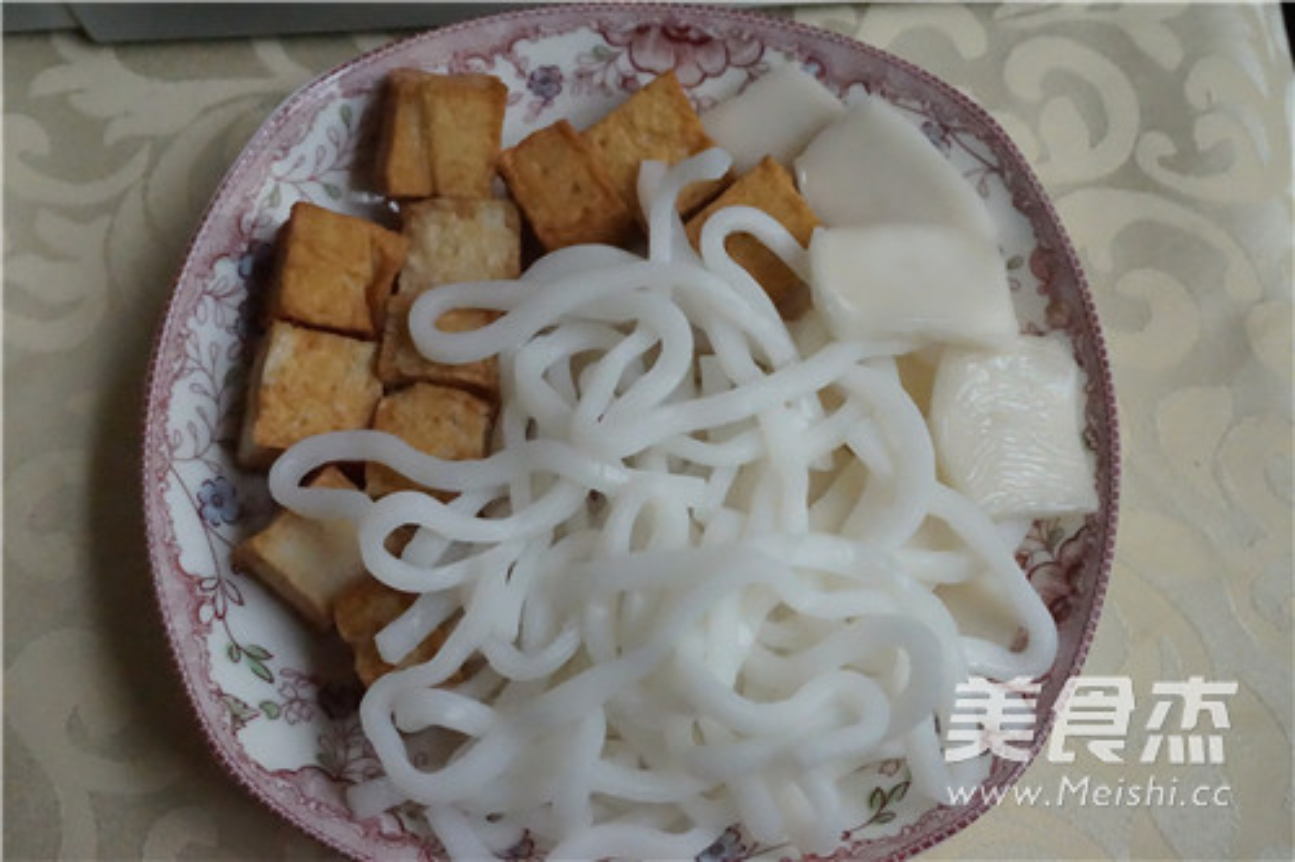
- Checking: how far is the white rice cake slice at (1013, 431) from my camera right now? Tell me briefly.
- Its depth is about 436 millimetres.
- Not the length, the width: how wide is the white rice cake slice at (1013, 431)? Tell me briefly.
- About 34 millimetres across.
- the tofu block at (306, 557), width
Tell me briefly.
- It's about 28 millimetres across.
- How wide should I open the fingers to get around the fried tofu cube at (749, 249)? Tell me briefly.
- Something like 28 millimetres.
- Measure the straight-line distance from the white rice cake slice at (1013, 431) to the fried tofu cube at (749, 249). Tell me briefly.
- I'd say 72 millimetres.
